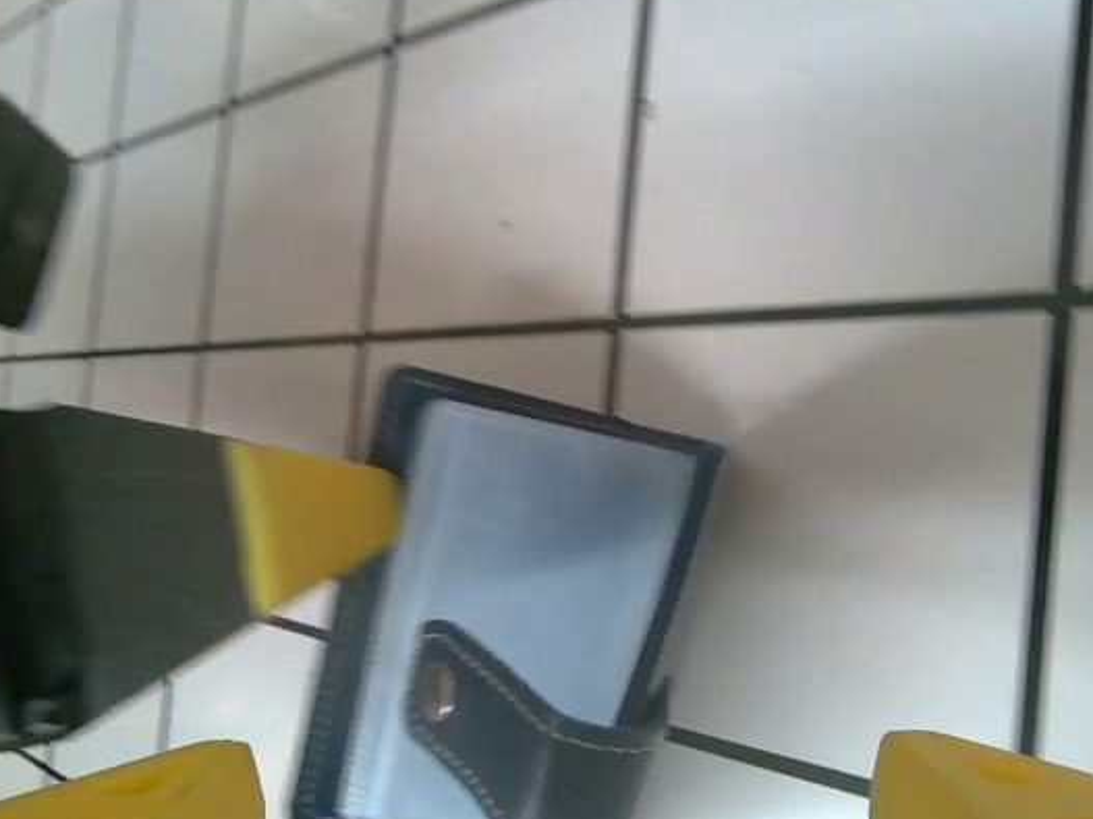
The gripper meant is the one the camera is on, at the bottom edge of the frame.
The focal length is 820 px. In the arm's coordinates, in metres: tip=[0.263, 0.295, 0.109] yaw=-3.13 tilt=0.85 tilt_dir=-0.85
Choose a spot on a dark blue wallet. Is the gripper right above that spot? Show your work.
Dark blue wallet: at (538, 594)
Spot straight below the gripper: (851, 689)
Offset right in the picture ≈ -0.057 m
Offset up in the picture ≈ 0.022 m
Picture right, in the arm's axes = (cos(yaw), sin(yaw)) = (cos(-3.13), sin(-3.13)) = (-1.000, -0.012)
Picture up, in the arm's axes = (-sin(yaw), cos(yaw)) = (0.012, -1.000)
Move = offset right · picture right + offset up · picture up = -0.057 · (-1.000, -0.012) + 0.022 · (0.012, -1.000) = (0.057, -0.021) m
Target = tip + move = (0.263, 0.295) + (0.057, -0.021) = (0.320, 0.274) m
Distance to move = √(0.057² + (-0.021)²) = 0.061 m
Lined up (within 0.02 m)? 0.061 ≥ 0.02, so no
